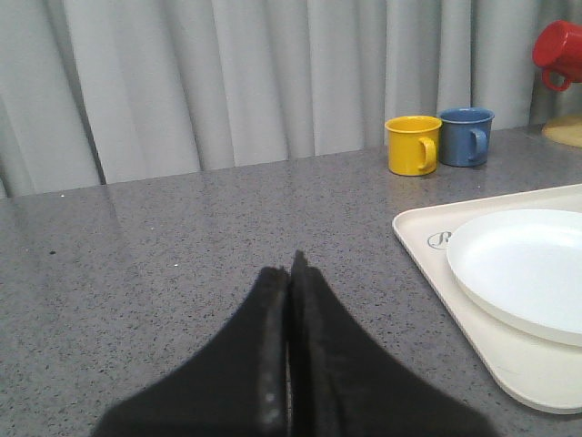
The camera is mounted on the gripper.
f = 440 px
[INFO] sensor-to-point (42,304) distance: 44 cm
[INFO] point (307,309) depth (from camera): 9 cm
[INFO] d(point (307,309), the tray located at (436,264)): 36 cm
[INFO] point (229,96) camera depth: 69 cm
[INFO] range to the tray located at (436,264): 43 cm
